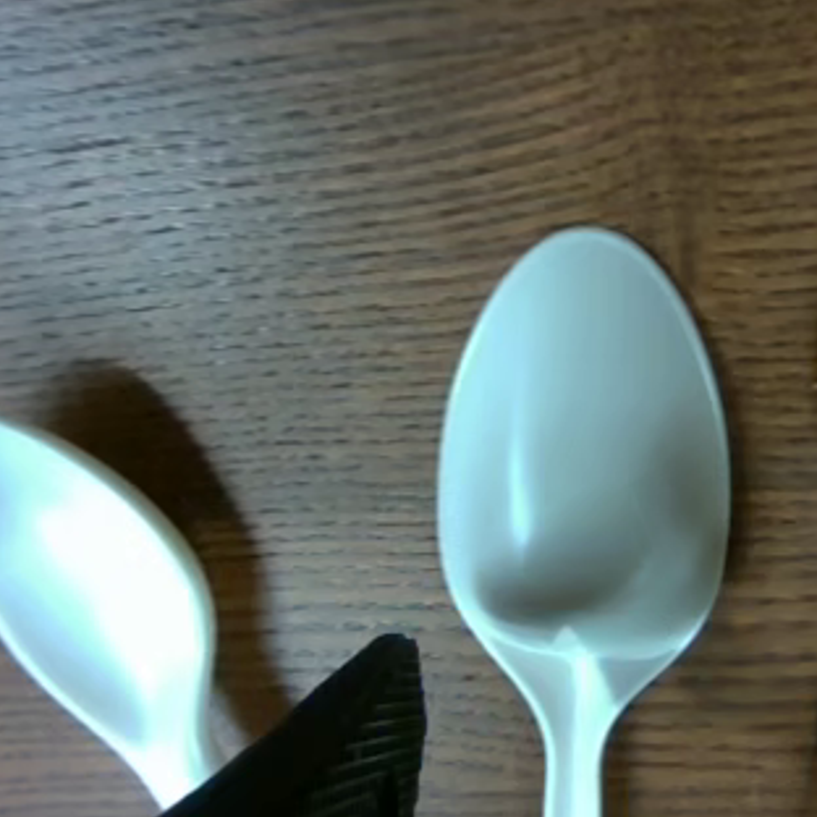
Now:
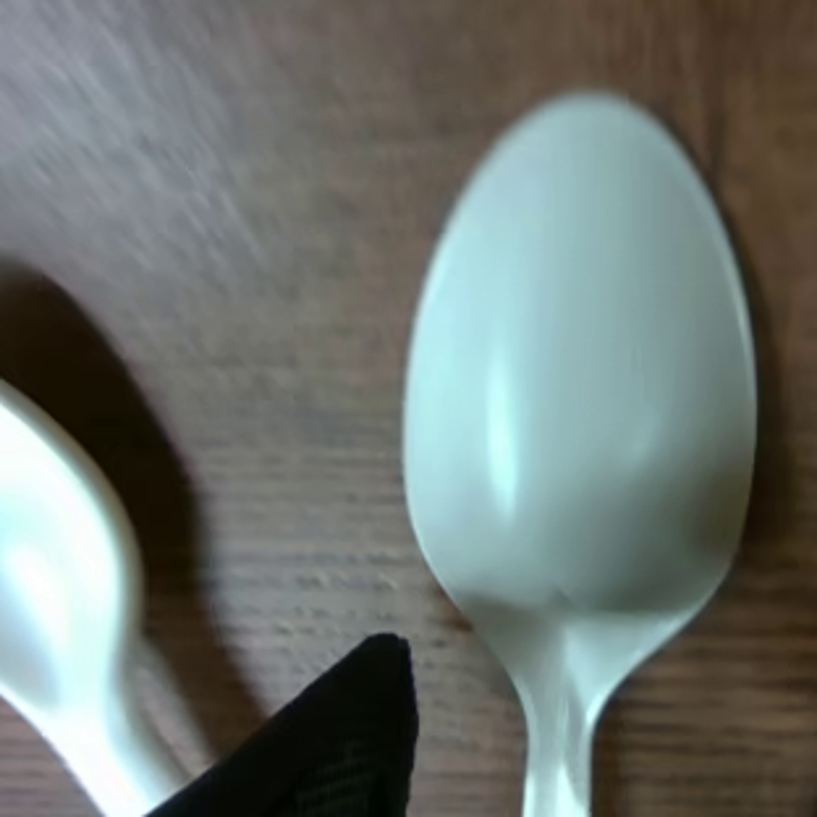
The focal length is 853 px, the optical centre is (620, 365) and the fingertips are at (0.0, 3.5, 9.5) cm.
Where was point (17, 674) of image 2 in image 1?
[110, 716]
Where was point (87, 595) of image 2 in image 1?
[171, 645]
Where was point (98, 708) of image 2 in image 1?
[180, 745]
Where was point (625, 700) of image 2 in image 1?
[628, 725]
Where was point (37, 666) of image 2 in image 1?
[128, 709]
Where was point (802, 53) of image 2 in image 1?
[754, 190]
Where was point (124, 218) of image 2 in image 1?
[204, 329]
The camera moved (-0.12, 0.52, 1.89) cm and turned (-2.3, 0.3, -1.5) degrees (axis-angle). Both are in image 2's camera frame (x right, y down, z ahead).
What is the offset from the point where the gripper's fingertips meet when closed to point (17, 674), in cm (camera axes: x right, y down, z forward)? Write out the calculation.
Match in image 1: (110, 716)
Lens distortion: small
Without the rotation = (110, 716) rotated by (2.3, -0.3, 1.5) degrees = (103, 664)
Shift in x = 103 - 17 = 86 px
Pixels from centre = 103 - 620 = -517 px
Depth = (focal length * move right - pixels from centre * move ahead) / shift = (853 * (-0.12) - (-517) * 1.89) / 86 = (-102.36 - (-977.13)) / 86 = 874.77 / 86 = 10.2 cm
Right of the camera = (x - centre x) * depth / focal length = (17 - 620) * 10.2 / 853 = -7.2 cm
Down from the camera = (y - centre y) * depth / focal length = (674 - 365) * 10.2 / 853 = 3.7 cm
From the fingertips = (right, down, depth) - fingertips = (-7.2, 3.7, 10.2) - (0.0, 3.5, 9.5) = (-7.2, 0.2, 0.7) cm
Is that point where the fingertips would close? no
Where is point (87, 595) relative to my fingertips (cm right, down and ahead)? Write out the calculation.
Match in image 1: (171, 645)
Lens distortion: small
Without the rotation = (171, 645) rotated by (2.3, -0.3, 1.5) degrees = (164, 597)
Shift in x = 164 - 87 = 77 px
Pixels from centre = 164 - 620 = -456 px
Depth = (focal length * move right - pixels from centre * move ahead) / shift = (853 * (-0.12) - (-456) * 1.89) / 77 = (-102.36 - (-861.84)) / 77 = 759.48 / 77 = 9.9 cm
Right of the camera = (x - centre x) * depth / focal length = (87 - 620) * 9.9 / 853 = -6.2 cm
Down from the camera = (y - centre y) * depth / focal length = (595 - 365) * 9.9 / 853 = 2.7 cm
From the fingertips = (right, down, depth) - fingertips = (-6.2, 2.7, 9.9) - (0.0, 3.5, 9.5) = (-6.2, -0.8, 0.4) cm
Is that point where the fingertips would close? no
